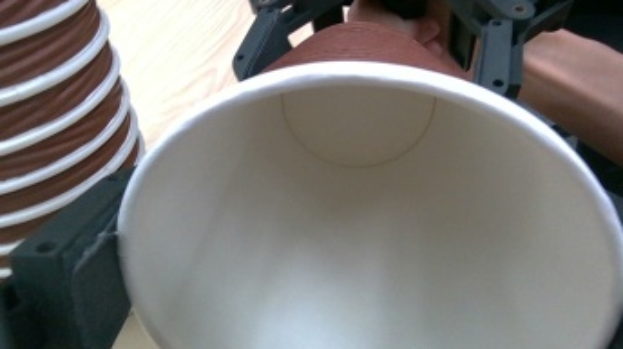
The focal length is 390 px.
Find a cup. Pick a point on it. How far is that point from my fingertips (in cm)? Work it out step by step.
Where the fingertips would meet: pixel (330, 180), depth: about 11.4 cm
Cup: pixel (366, 235), depth: about 9.6 cm
Ahead = object depth - fingertip depth = 9.6 - 11.4 = -1.8 cm
Right of the fingertips: about 0.7 cm
Down from the fingertips: about 1.2 cm
Total distance = sqrt(ahead^2 + right^2 + down^2) = sqrt((-1.8)^2 + 0.7^2 + 1.2^2) = 2.3 cm
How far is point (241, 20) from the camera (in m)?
0.461
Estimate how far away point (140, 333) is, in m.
0.187
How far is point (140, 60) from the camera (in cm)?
38.1
